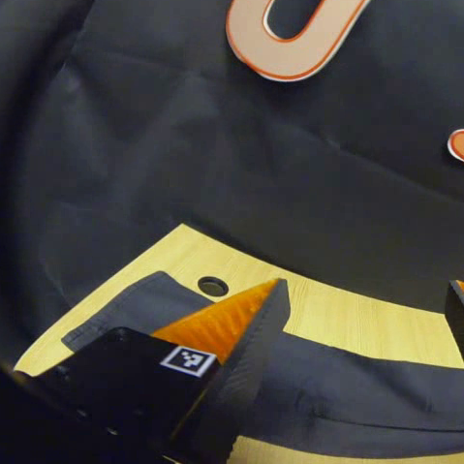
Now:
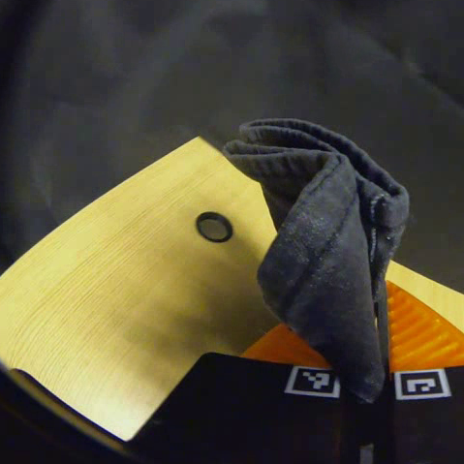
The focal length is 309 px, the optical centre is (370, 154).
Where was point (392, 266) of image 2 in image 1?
[366, 302]
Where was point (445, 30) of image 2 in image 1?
[346, 112]
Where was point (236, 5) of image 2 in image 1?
[197, 114]
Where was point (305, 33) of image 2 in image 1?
[252, 130]
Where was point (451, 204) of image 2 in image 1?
[392, 238]
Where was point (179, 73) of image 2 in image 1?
[160, 171]
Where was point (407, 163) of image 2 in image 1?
[348, 213]
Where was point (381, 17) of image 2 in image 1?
[301, 111]
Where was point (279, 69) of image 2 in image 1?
[238, 160]
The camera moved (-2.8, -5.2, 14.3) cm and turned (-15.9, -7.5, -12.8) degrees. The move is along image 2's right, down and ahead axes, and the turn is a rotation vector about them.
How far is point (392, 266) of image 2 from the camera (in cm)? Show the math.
Match in image 1: (366, 302)
Lens distortion: too large to triangulate
Depth by eye ≈ 55.6 cm
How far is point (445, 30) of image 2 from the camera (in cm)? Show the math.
Match in image 1: (346, 112)
Lens distortion: too large to triangulate
Depth by eye ≈ 32.0 cm
